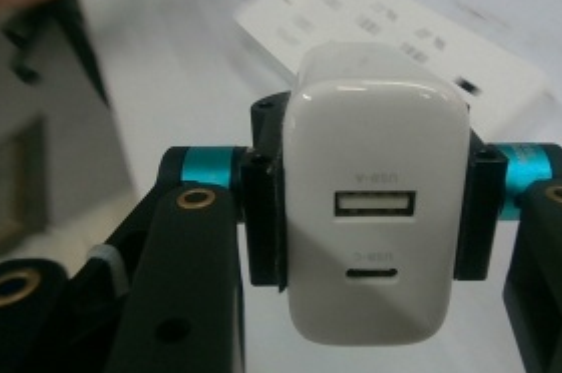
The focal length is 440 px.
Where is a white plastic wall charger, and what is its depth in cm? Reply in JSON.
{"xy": [376, 123], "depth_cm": 7.9}
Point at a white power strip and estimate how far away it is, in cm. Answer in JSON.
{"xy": [328, 5], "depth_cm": 30.0}
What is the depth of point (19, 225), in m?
1.47
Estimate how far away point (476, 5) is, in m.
0.29
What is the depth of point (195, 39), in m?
0.39
